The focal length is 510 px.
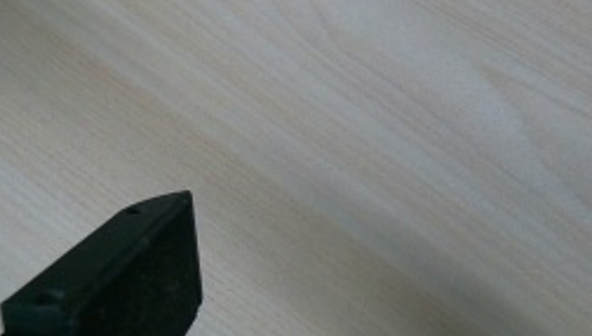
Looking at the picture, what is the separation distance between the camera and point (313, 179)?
16.3cm

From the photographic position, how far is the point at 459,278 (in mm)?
146

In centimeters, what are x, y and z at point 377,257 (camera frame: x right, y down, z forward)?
(2.5, 2.7, 15.3)

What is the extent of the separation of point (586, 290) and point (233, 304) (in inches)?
4.15

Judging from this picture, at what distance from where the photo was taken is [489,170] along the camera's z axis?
0.152 metres

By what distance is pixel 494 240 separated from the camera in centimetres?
14.7

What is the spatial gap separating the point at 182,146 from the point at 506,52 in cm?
11.0

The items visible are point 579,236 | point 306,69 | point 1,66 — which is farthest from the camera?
point 1,66

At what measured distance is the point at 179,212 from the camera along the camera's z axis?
92mm

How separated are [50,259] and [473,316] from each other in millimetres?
133

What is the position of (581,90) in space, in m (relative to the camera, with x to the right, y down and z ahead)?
(0.091, -0.025, 0.152)

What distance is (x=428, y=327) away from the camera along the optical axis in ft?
0.475

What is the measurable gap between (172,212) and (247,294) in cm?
7.5

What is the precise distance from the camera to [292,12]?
0.585ft

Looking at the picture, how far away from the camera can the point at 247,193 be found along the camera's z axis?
0.545ft

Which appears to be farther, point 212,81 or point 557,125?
point 212,81

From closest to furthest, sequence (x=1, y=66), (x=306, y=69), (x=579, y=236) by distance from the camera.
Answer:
1. (x=579, y=236)
2. (x=306, y=69)
3. (x=1, y=66)

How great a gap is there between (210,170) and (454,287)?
85 millimetres

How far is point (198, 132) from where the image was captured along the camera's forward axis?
17.5 centimetres

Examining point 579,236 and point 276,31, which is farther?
point 276,31

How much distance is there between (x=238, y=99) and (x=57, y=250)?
0.075 meters

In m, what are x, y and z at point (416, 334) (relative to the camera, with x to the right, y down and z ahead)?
(0.036, 0.049, 0.145)
